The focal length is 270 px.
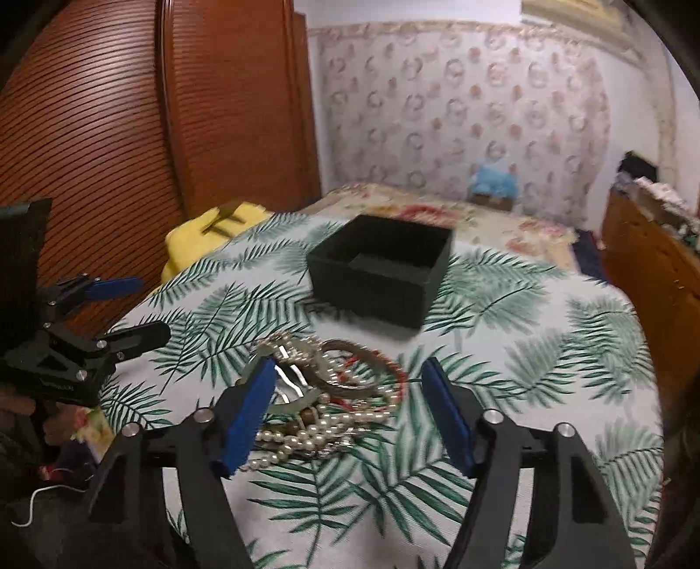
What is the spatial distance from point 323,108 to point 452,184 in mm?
1291

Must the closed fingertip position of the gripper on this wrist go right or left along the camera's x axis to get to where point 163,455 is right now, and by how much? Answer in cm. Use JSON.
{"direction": "left", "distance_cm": 5.8}

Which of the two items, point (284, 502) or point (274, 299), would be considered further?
point (274, 299)

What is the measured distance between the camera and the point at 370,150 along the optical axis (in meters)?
2.035

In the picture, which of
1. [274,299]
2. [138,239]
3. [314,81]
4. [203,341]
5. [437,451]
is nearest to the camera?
[437,451]

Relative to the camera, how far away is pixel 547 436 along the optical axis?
0.200ft

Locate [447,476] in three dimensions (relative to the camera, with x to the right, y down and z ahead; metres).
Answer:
(0.067, 0.123, 0.144)

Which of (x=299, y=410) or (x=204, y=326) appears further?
(x=204, y=326)

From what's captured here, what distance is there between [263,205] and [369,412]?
1.181 m

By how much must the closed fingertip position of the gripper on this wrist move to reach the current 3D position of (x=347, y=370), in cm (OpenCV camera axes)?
(-0.2, 2.6, 9.2)

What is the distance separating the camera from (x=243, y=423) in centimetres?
7.8

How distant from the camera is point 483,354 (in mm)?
223

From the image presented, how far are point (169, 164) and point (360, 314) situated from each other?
0.916 metres

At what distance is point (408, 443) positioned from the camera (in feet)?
0.555

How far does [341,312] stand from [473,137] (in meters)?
2.017

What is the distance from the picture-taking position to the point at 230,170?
36.79 inches

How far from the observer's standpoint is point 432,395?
0.098m

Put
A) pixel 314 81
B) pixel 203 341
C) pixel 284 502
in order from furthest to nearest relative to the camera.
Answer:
pixel 314 81, pixel 203 341, pixel 284 502

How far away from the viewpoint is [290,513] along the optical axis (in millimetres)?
132

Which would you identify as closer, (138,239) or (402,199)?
(138,239)

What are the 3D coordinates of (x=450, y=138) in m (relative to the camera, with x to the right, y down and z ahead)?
(0.772, -1.189, 1.692)

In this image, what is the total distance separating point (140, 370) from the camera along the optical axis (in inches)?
9.12

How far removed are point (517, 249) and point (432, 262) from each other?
84.7 cm

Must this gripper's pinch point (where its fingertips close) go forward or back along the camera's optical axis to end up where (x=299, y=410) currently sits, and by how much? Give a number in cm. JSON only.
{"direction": "forward", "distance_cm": 5.3}

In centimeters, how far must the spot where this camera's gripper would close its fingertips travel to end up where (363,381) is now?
9.1

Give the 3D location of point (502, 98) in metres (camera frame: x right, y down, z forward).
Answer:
(1.110, -1.417, 1.306)

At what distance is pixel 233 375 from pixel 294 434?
0.093 m
